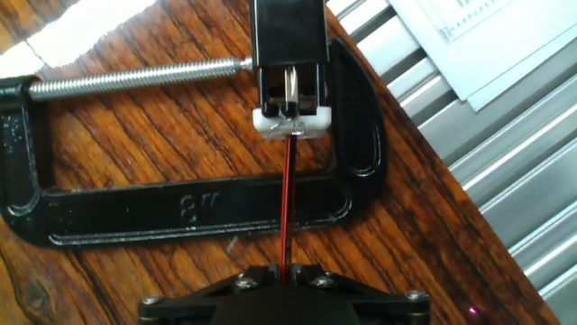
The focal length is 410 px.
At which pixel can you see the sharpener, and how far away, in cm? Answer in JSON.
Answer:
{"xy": [292, 117], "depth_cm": 22.1}

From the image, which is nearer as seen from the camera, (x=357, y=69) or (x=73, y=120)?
(x=357, y=69)

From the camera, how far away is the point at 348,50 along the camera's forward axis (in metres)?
0.291

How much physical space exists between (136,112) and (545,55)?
31.2 centimetres

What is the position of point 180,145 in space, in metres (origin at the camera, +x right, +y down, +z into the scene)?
(-0.085, -0.010, 0.312)

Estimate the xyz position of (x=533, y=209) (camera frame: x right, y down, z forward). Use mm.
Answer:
(182, 38, 308)

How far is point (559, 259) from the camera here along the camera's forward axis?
1.011 ft

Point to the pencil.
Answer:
(288, 203)

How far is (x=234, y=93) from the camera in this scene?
1.020ft

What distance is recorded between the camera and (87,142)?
0.314m

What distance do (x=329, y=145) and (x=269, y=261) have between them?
9.9 centimetres

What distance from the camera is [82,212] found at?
300mm

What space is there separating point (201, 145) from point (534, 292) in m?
0.275

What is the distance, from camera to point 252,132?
311mm

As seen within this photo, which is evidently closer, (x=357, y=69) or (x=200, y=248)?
(x=357, y=69)

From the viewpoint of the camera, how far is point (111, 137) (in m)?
0.313

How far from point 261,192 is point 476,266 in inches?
6.74

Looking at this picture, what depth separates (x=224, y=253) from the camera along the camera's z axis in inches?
12.27
